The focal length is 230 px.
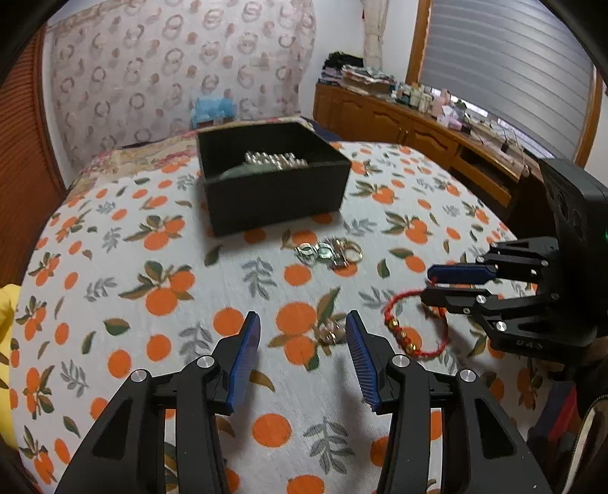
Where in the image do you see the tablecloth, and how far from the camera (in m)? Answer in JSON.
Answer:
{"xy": [163, 273], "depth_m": 0.162}

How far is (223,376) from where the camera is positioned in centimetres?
7.2

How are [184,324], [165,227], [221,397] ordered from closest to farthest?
[221,397] < [184,324] < [165,227]

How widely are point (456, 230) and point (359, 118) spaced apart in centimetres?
168.2

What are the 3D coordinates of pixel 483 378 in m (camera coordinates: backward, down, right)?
(-0.125, 0.095, 0.142)

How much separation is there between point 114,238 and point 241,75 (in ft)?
6.671

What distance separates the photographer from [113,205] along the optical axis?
21.0cm

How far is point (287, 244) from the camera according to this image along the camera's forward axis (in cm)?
19.6

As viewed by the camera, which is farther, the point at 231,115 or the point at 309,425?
the point at 231,115

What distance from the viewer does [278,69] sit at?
5.036 ft

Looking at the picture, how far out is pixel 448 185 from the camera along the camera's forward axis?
329 mm

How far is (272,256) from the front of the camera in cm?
18.6

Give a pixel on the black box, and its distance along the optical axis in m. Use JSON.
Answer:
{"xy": [271, 181], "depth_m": 0.172}

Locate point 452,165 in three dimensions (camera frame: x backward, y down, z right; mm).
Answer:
(-1045, -521, 832)

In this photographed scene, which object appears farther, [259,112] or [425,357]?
[259,112]

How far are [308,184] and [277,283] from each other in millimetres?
87

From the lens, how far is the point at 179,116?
4.886ft

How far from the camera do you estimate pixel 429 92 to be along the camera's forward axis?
1.323 metres

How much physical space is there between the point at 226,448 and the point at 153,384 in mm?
66
